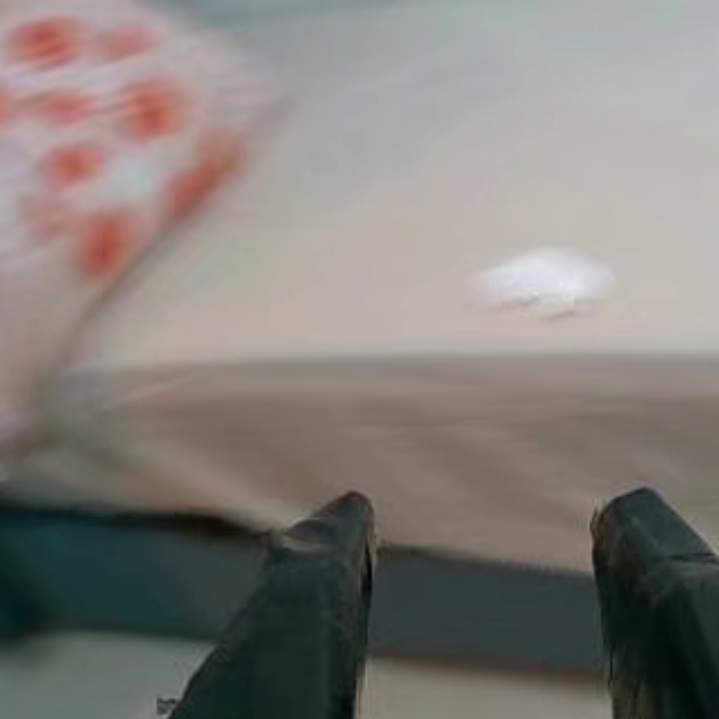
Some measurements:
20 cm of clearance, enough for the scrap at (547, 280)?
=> yes
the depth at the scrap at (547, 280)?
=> 76.9 cm
